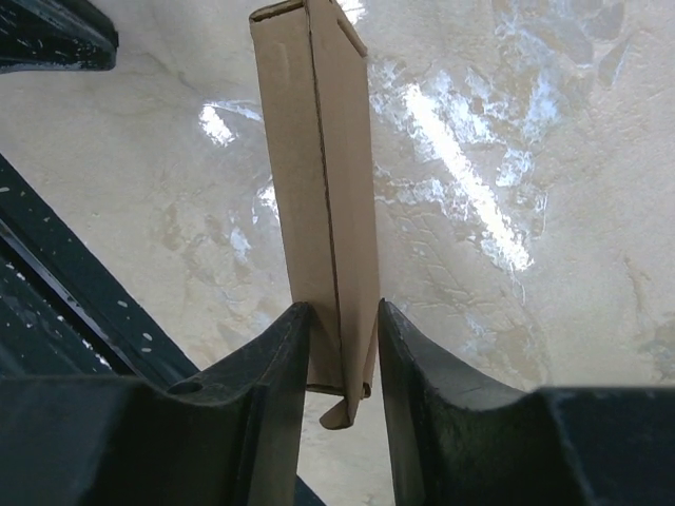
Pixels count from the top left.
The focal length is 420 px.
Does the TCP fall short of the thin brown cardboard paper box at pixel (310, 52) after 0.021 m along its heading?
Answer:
Yes.
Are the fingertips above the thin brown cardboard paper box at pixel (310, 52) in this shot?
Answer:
No.
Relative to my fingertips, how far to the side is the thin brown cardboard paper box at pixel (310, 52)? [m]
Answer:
Left: 0.009 m.
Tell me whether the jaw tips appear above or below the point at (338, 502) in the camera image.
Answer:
Above.
